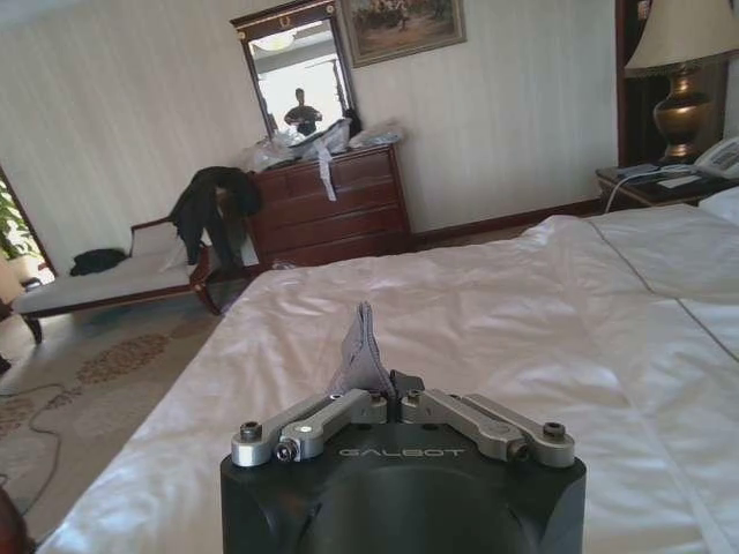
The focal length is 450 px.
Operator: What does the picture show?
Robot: A robot gripper holds a piece of grey fabric over a bed with white bedding in a bedroom.
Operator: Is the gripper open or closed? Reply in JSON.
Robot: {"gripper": "closed"}
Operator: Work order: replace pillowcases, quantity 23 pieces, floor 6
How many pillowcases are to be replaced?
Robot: 23 pieces
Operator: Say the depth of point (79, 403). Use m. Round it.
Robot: 2.5 meters.
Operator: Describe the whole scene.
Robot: A large bed with rumpled white bedding fills much of the view, with a gripper pinching grey fabric in front. Behind it are a dark wooden dresser with plastic bags on top, a mirror, a framed painting and a bench with dark clothing. A brass-coloured lamp and a telephone stand on a bedside table to the right.
